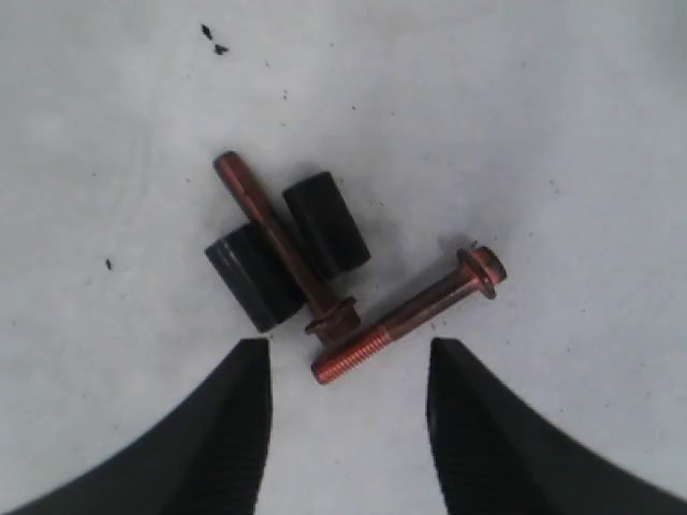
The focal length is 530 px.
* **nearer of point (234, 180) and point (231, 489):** point (231, 489)
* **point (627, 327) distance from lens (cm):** 20.3
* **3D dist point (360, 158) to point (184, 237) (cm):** 6.7
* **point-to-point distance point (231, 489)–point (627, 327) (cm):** 17.3
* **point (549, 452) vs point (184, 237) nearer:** point (549, 452)
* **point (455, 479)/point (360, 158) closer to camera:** point (455, 479)
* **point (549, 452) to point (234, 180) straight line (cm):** 12.8
